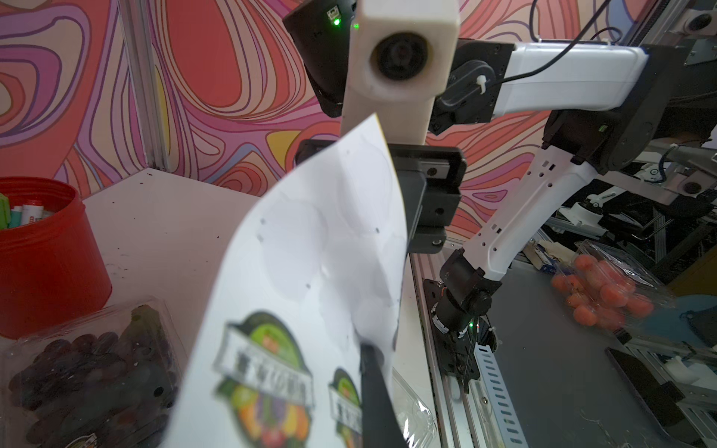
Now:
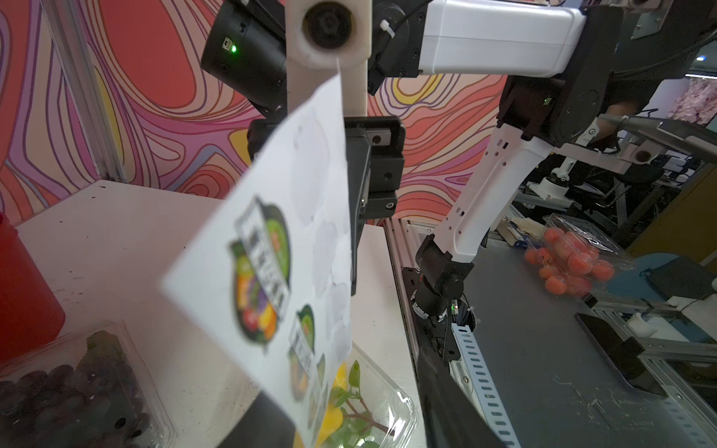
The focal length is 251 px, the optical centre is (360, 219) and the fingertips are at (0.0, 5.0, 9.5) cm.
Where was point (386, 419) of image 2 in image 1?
[405, 428]
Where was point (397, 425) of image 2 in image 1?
[414, 436]
